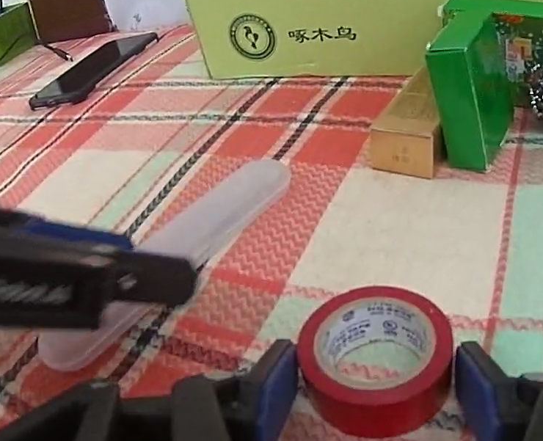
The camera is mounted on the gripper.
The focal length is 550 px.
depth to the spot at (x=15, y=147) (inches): 15.8
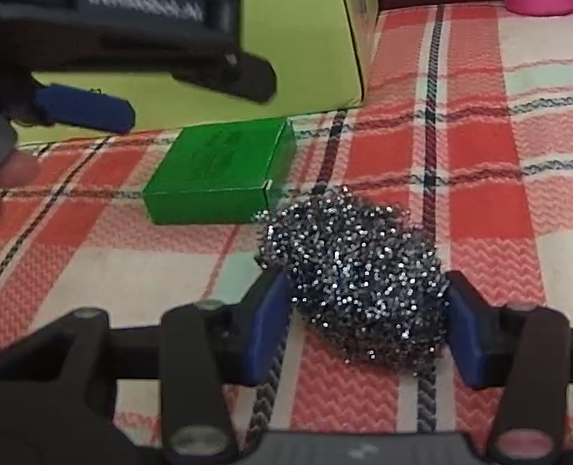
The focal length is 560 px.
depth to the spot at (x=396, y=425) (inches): 6.0
